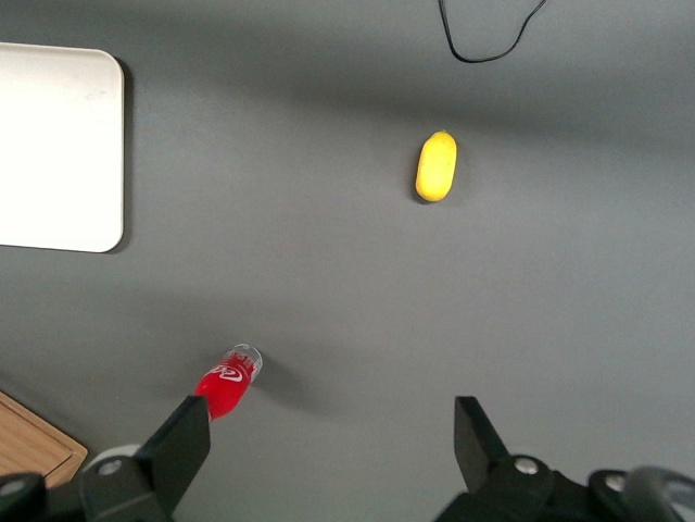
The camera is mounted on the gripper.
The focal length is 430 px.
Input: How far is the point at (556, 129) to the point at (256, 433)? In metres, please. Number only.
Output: 0.578
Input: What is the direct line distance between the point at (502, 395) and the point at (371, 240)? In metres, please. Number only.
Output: 0.289
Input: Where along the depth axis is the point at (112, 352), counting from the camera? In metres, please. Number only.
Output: 0.599
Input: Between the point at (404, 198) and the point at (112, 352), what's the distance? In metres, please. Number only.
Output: 0.453
